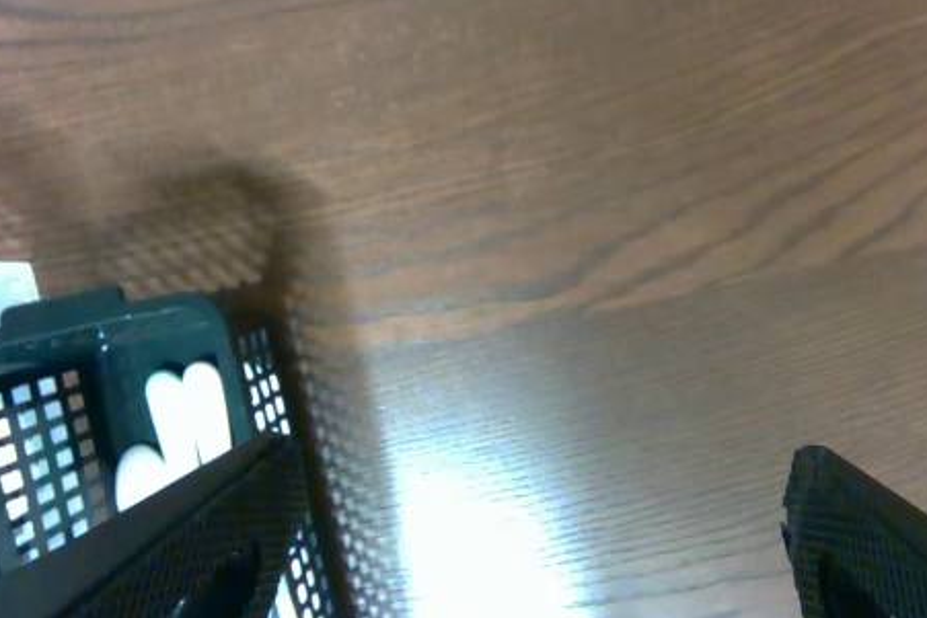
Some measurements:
the black basket at <40, 382> left/right of gripper: Left
the black basket at <40, 382> depth: 33 cm
